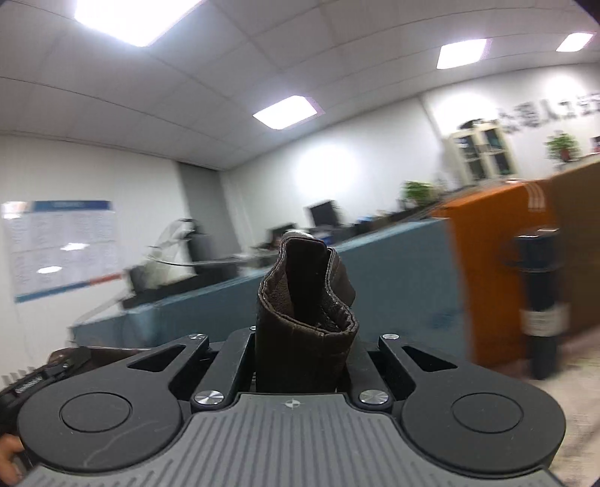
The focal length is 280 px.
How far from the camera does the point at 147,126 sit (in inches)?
93.72

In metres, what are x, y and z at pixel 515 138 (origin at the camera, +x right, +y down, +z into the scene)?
(3.007, -1.525, 2.687)

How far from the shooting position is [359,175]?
12.069 ft

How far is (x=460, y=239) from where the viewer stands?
369 millimetres

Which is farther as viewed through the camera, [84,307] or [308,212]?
[308,212]

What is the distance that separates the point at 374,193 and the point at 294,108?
1.53m

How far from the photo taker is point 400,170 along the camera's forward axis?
3.46 metres

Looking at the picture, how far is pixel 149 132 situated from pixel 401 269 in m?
3.03

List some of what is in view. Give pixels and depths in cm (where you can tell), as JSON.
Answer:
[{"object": "dark cylinder", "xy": [540, 300]}, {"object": "glass-door cabinet", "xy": [484, 152]}, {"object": "wall poster", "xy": [62, 244], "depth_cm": 179.6}, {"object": "jacket", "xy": [306, 300]}, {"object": "orange counter", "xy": [499, 270], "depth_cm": 34.3}]

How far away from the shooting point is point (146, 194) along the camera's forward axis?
2.82 meters

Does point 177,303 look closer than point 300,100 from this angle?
Yes

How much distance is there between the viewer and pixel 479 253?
356mm

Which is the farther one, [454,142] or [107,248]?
[454,142]

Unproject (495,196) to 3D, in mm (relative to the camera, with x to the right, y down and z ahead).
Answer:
(296, -79, 328)

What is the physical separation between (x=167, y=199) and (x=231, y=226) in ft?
4.01

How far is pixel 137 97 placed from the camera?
1.88 metres

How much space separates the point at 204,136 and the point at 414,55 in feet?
8.61

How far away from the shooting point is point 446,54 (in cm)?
225.3
